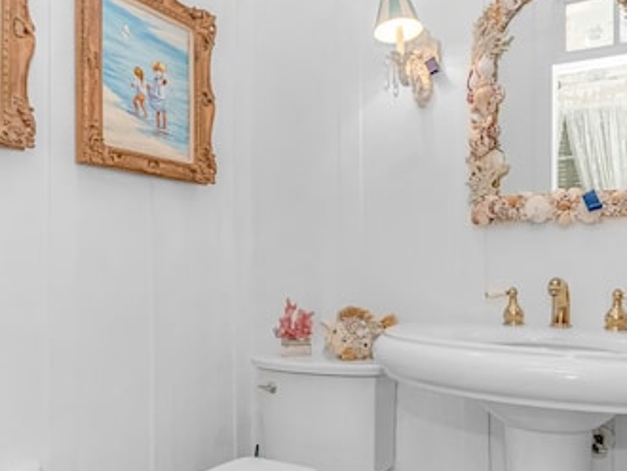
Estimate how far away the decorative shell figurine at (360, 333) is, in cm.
187.0
